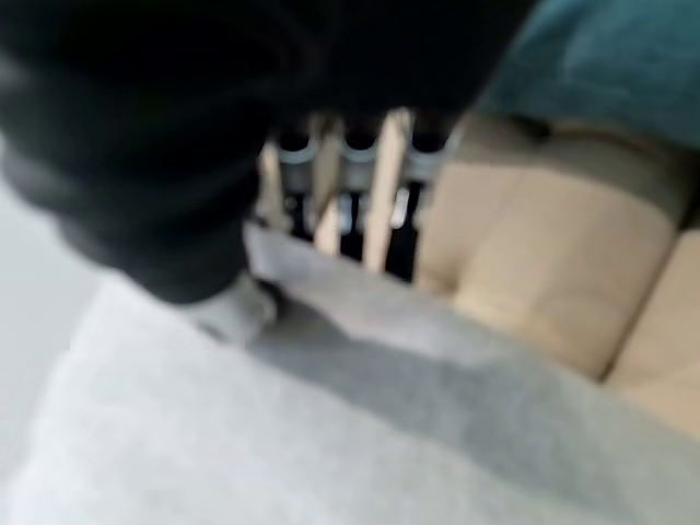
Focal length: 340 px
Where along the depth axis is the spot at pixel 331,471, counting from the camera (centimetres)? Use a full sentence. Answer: The camera is separated from the spot at pixel 331,471 by 10.9 cm.
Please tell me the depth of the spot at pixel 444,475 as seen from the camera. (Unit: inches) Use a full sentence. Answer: The z-distance from the camera to the spot at pixel 444,475 is 4.5 in.
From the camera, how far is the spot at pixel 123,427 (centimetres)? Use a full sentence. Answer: From where the picture was taken, the spot at pixel 123,427 is about 12.1 cm away.
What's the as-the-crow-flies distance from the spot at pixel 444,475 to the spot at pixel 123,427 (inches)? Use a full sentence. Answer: Between the spot at pixel 444,475 and the spot at pixel 123,427, the distance is 4.4 in.
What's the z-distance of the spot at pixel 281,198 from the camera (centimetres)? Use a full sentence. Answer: Relative to the camera, the spot at pixel 281,198 sits at a depth of 12.8 cm.
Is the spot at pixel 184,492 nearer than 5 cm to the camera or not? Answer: no
